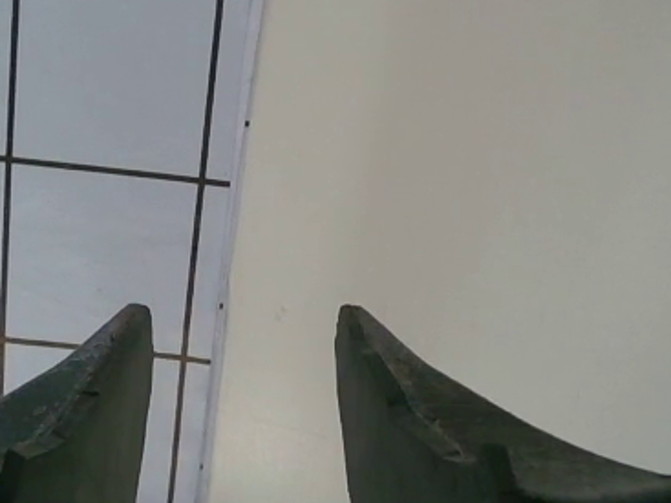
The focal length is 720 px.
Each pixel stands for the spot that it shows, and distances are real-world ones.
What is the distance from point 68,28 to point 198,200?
0.293 ft

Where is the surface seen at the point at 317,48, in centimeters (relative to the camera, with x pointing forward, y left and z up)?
(29.9, 0.8, 8.5)

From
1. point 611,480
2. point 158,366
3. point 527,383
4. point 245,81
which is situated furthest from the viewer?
point 527,383

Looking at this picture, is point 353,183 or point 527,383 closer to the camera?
point 353,183

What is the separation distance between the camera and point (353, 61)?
303 millimetres

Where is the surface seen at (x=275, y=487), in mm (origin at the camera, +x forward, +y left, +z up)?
(348, 30, -114)

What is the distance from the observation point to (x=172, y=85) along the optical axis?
293 millimetres

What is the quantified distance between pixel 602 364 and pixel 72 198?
25.9 cm

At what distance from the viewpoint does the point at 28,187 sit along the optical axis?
293mm

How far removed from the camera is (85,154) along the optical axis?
0.964 feet

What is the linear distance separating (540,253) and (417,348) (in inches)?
2.78

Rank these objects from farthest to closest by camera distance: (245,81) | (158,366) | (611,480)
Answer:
(158,366)
(245,81)
(611,480)

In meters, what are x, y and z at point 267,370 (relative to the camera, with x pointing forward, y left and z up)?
(0.332, 0.032, -0.055)

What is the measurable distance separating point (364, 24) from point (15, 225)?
0.566ft

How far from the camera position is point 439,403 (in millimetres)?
95

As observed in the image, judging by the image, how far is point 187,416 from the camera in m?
0.33

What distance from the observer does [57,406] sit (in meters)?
0.09

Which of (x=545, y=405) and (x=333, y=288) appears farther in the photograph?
(x=545, y=405)

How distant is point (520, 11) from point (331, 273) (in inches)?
5.41

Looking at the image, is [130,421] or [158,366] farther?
[158,366]

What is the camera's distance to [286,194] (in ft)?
1.02

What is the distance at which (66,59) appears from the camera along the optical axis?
0.28 meters

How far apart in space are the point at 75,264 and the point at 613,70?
249mm
